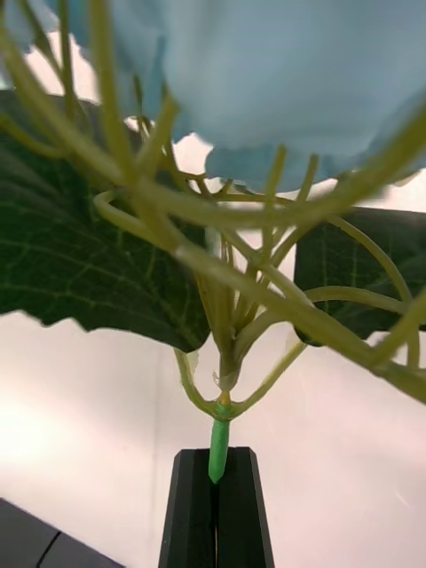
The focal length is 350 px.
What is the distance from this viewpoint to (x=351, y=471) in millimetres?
252

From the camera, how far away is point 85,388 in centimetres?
34.7

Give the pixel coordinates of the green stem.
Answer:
[219,452]

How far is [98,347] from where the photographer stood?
1.088 feet

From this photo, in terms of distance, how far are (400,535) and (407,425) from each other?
85 millimetres

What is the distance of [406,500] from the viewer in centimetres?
24.0

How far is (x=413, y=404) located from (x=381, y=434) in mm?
31

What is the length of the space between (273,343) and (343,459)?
9.8cm

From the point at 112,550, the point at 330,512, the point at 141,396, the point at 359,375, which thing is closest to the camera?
the point at 359,375

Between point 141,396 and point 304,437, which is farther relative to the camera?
point 141,396

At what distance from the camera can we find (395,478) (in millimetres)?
240

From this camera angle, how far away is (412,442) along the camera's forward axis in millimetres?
232

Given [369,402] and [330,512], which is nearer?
[369,402]

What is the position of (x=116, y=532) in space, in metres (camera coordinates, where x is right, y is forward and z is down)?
(-0.097, 0.364, 0.260)

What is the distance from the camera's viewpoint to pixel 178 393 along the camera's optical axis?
0.990 ft

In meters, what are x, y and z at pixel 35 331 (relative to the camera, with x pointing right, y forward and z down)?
(-0.181, 0.363, 0.048)

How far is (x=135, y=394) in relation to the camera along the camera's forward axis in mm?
322

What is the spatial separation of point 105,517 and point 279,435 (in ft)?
0.759
